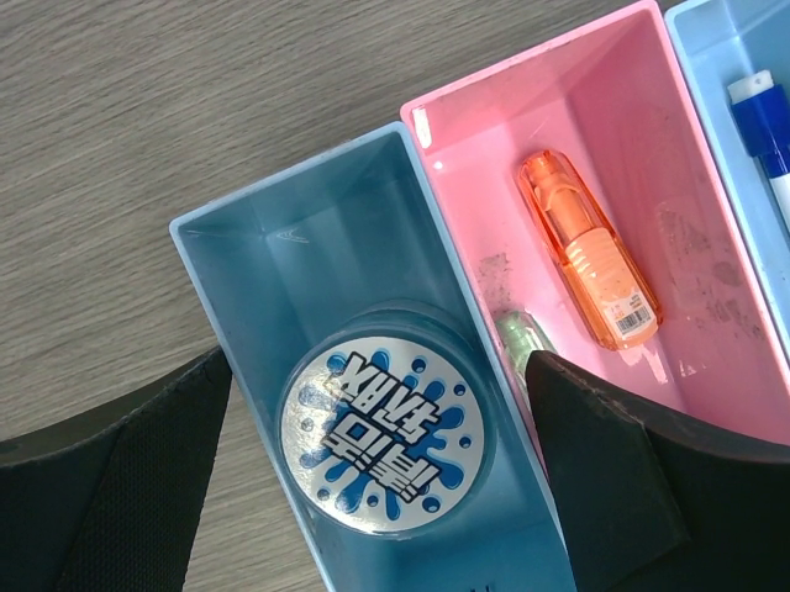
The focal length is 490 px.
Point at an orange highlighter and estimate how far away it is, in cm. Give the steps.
Position in the image: (615, 301)
Endpoints: (541, 151), (637, 344)
Apparent span = √((637 − 541)² + (344 − 151)²) = 216 px
True span ≈ 8.6 cm
Distance = focal length × true span ÷ apparent span = 490 × 8.6 ÷ 216 = 19.5 cm
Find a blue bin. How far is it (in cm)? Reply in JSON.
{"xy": [327, 258], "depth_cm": 20.3}
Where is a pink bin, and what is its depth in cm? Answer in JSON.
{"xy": [599, 95], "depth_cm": 17.8}
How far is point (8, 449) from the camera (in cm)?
7.5
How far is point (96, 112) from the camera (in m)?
0.209
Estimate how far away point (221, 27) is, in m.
0.204
